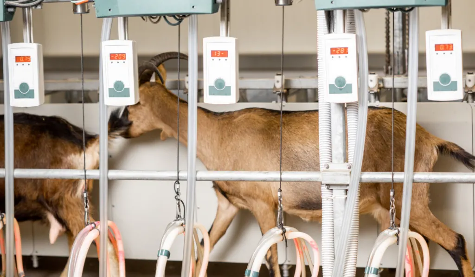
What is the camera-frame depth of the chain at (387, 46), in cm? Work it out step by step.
Opposite edges: (387, 10), (387, 74)
Physical size parallel to the image plane ≈ 23.4 cm
Size in pixels = 74 − 10 = 64 px
Focal length ≈ 2320 px
Distance = focal length × physical size / size in pixels = 2320 × 23.4 / 64 = 848.2 cm
